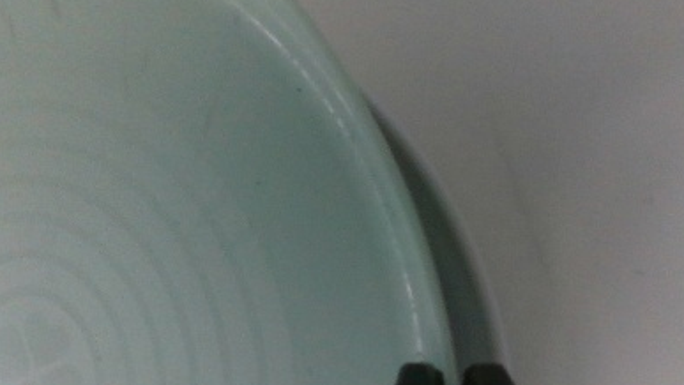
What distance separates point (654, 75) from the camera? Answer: About 0.171 meters
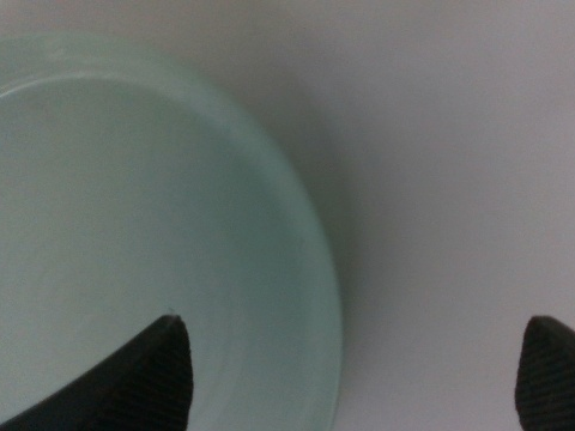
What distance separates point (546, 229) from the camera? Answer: About 0.169 meters
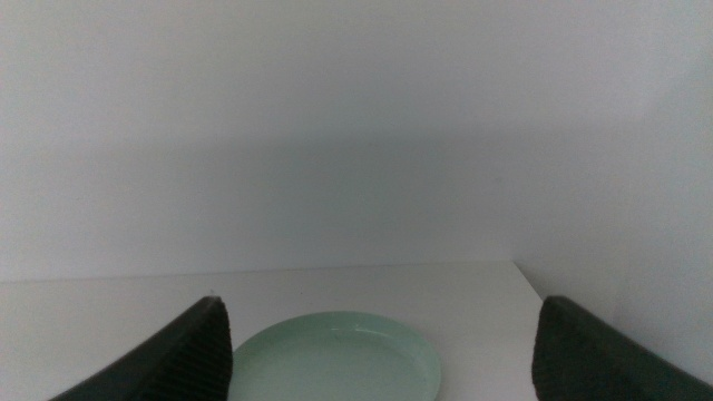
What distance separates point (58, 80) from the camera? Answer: About 0.602 meters
